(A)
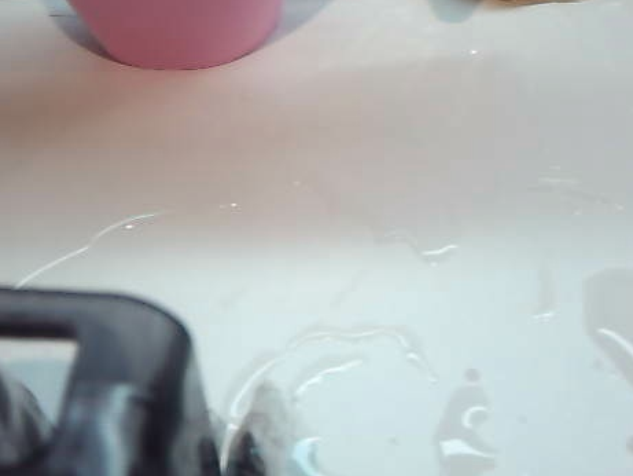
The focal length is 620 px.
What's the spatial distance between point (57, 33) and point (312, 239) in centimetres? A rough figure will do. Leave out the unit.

18

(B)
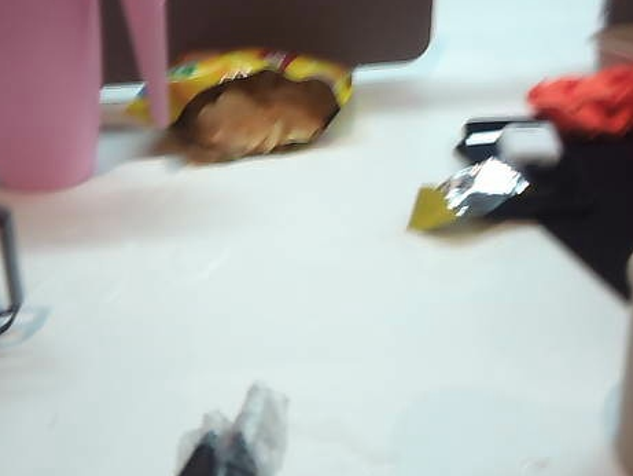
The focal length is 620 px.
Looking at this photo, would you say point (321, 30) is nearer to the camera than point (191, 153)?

No.

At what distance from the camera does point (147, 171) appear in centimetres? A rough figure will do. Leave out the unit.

56

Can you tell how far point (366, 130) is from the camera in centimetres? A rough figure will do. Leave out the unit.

62

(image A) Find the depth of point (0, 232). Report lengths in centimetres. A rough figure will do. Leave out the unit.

20

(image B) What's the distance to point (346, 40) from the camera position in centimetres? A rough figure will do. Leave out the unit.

70

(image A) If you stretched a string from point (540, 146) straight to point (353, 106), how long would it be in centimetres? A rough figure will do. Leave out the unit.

6

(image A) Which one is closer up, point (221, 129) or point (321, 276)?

point (321, 276)

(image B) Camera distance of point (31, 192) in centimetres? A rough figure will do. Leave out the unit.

54

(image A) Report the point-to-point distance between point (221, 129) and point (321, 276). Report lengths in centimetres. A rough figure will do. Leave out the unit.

8

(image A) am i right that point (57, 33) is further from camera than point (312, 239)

Yes.

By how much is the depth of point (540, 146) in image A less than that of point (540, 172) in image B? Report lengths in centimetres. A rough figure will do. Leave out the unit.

28

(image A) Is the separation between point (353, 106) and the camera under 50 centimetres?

Yes.

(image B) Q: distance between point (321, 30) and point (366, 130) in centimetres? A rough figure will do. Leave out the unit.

15

